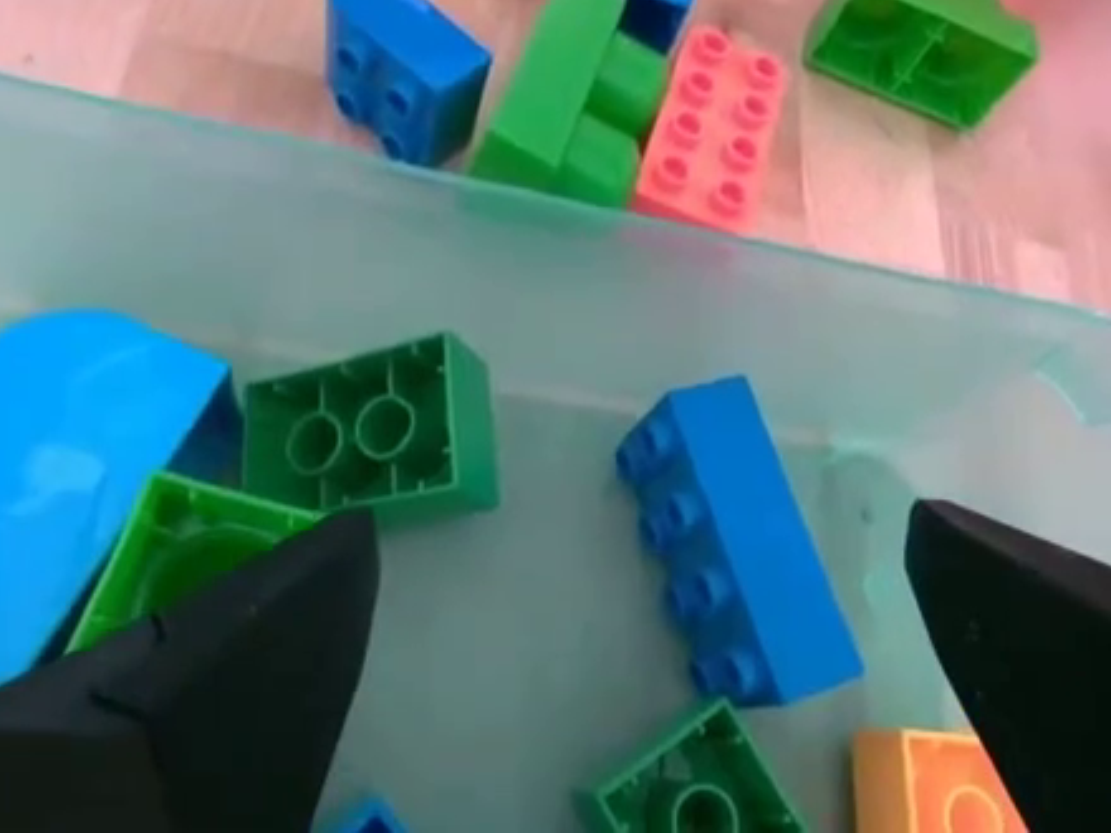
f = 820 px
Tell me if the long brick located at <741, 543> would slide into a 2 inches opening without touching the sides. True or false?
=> true
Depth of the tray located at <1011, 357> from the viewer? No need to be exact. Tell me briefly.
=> In camera coordinates, the tray located at <1011, 357> has a depth of 7 inches.
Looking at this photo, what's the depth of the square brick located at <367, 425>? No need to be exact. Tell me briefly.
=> The depth of the square brick located at <367, 425> is 6 inches.
